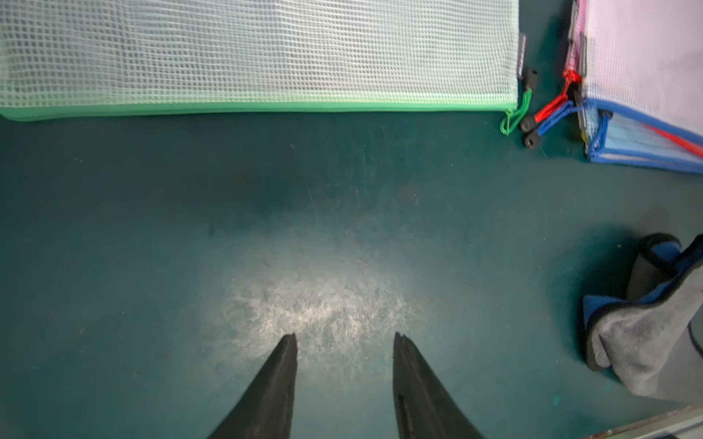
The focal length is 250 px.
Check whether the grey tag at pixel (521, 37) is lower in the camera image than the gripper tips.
no
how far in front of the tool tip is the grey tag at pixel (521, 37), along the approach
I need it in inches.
~6.8 inches
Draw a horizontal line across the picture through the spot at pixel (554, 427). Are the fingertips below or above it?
above
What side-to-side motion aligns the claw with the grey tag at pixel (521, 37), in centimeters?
right 13.7 centimeters
